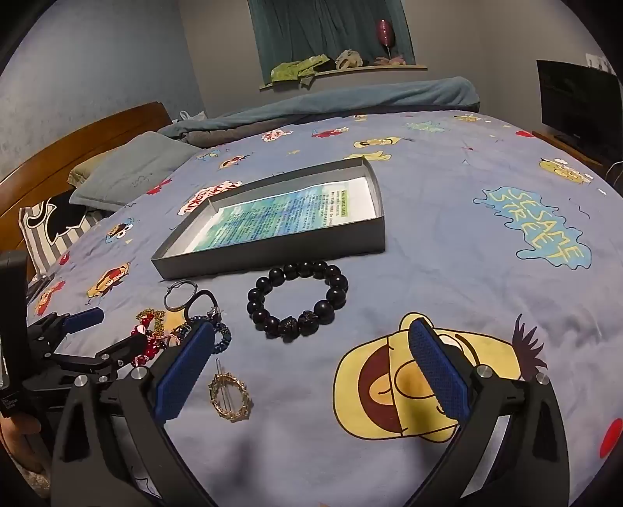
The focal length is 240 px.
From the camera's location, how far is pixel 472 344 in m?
0.124

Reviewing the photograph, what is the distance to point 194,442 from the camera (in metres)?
0.126

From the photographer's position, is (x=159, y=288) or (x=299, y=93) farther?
(x=299, y=93)

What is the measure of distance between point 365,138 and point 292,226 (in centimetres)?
45.1

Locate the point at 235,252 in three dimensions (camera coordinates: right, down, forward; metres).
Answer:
(-0.075, -0.003, 0.238)

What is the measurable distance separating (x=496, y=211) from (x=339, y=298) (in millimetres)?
219

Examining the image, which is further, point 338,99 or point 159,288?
point 338,99

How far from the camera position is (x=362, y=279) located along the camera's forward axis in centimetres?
19.2

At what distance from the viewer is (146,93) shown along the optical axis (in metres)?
1.244

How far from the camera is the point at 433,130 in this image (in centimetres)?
55.9

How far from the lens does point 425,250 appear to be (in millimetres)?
206

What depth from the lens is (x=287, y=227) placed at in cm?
30.3

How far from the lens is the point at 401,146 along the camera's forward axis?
47.4 cm

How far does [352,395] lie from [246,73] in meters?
2.594

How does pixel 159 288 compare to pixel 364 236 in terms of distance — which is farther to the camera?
pixel 159 288

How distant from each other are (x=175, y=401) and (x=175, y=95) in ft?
7.982

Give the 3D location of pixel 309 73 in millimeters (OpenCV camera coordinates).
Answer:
(11, -1665, 1726)
